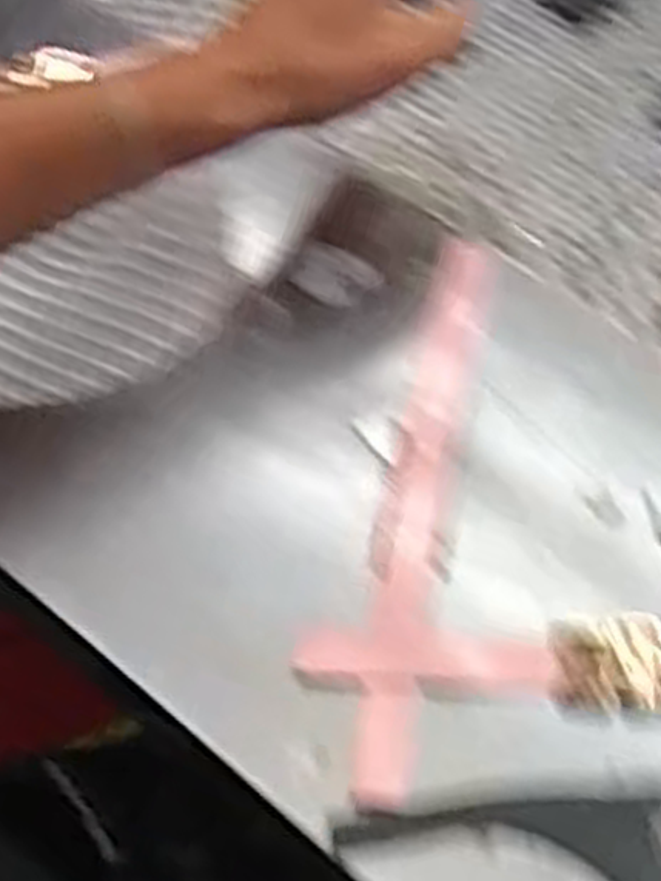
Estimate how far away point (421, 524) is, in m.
0.489
